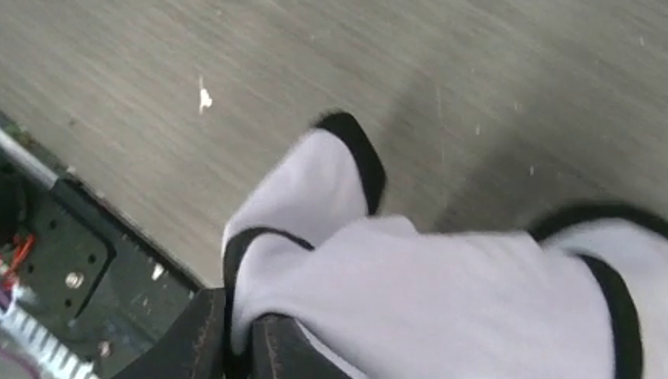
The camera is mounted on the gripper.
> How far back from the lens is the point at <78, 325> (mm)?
458
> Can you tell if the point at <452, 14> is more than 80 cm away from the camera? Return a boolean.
False
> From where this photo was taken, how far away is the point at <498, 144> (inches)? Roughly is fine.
15
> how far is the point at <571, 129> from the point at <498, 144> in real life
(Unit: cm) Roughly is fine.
4
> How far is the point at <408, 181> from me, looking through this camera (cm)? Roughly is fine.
39
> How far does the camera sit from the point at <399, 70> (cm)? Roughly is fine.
38
